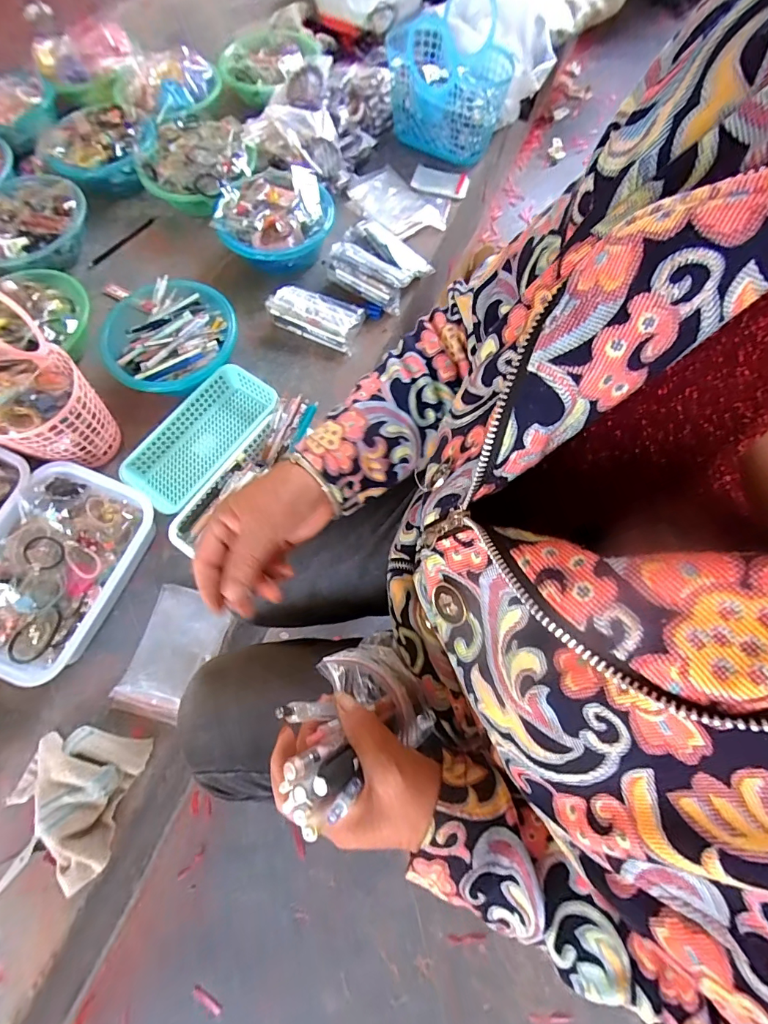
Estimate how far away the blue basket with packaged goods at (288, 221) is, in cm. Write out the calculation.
Edge pixels: (212, 220), (334, 220)
Real size ≈ 24.5 cm
Size in pixels = 334 - 212 = 122 px
Focal length ≈ 440 px
Depth = focal length * real size / size in pixels = 440 * 24.5 / 122 = 88.4 cm
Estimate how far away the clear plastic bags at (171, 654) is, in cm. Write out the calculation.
Edge pixels: (196, 592), (135, 715)
Real size ≈ 20.0 cm
Size in pixels = sqrt((196 - 135)^2 + (715 - 592)^2) = 137 px
Depth = focal length * real size / size in pixels = 440 * 20.0 / 137 = 64.2 cm
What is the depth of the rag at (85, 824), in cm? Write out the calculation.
Edge pixels: (130, 737), (66, 898)
Real size ≈ 22.2 cm
Size in pixels = sqrt((130 - 66)^2 + (898 - 737)^2) = 173 px
Depth = focal length * real size / size in pixels = 440 * 22.2 / 173 = 56.5 cm
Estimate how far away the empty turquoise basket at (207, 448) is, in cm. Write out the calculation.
Edge pixels: (145, 496), (261, 380)
Real size ≈ 27.8 cm
Size in pixels = sqrt((261 - 145)^2 + (496 - 380)^2) = 164 px
Depth = focal length * real size / size in pixels = 440 * 27.8 / 164 = 74.6 cm
